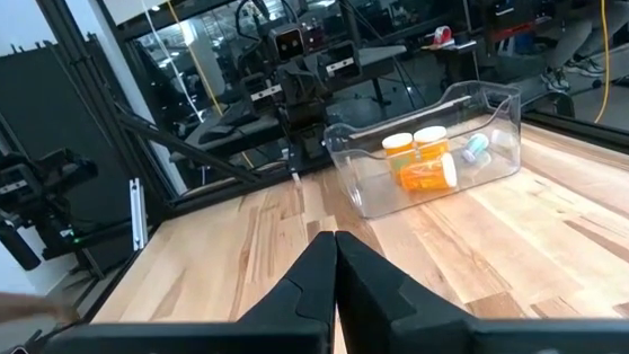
Point (609, 256) appears at a camera distance of 1 ft.
The distance between the camera and point (577, 93) comes out to 10 ft.
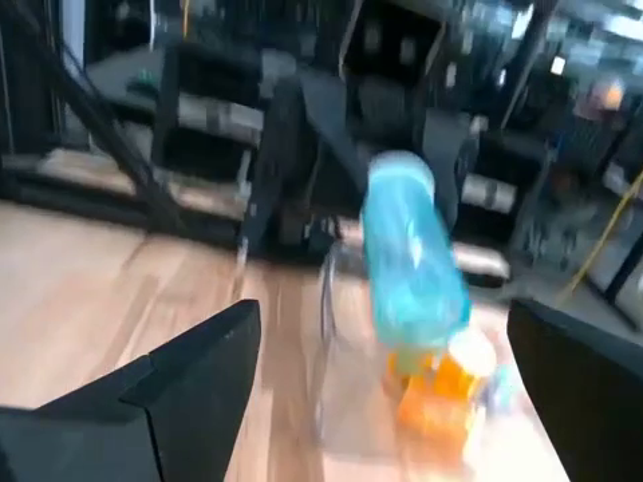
Point (632, 284) appears at a camera distance of 10 ft.
The distance between the camera and point (99, 52) comes out to 10 ft.
